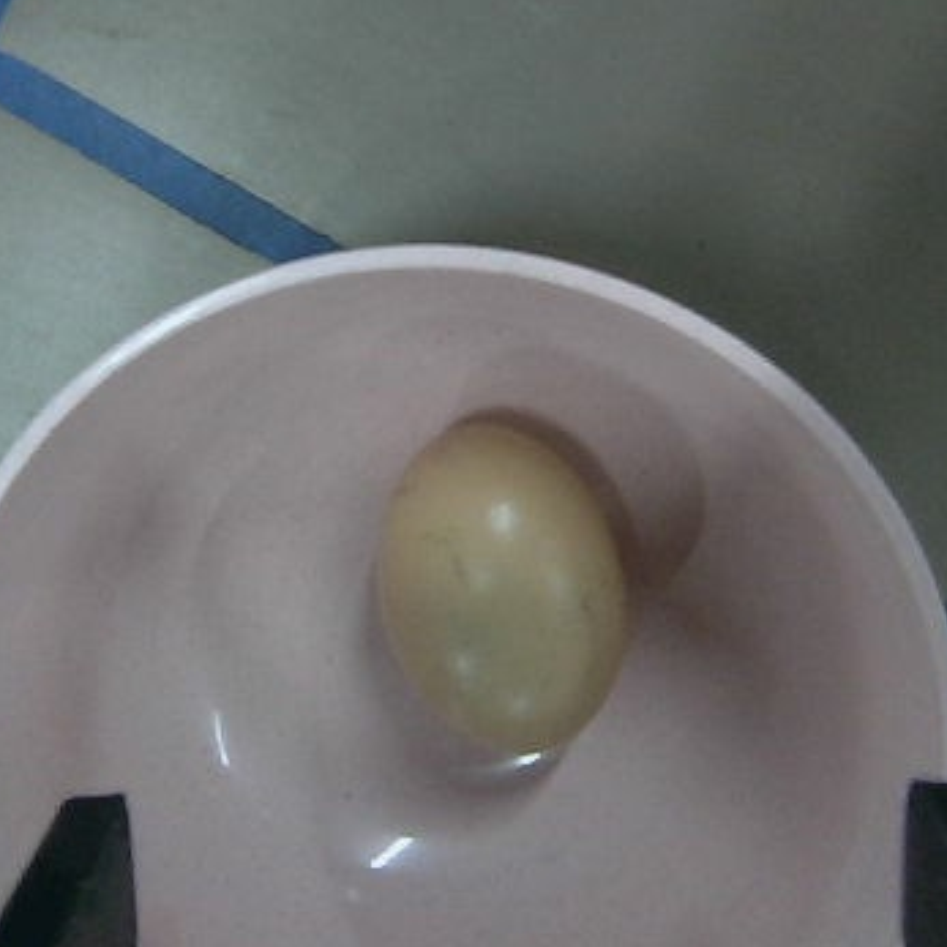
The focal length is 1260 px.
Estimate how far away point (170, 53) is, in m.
0.236
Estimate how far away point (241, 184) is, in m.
0.239
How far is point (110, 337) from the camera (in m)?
0.245
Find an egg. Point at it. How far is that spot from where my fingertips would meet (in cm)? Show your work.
Where the fingertips would meet: pixel (509, 823), depth ≈ 16.0 cm
Egg: pixel (503, 596), depth ≈ 20.7 cm
Ahead = object depth - fingertip depth = 20.7 - 16.0 = 4.7 cm
Right of the fingertips ≈ 0.3 cm
Down from the fingertips ≈ -2.0 cm
Distance = √(ahead² + right² + down²) = √(4.7² + 0.3² + (-2.0)²) = 5.1 cm
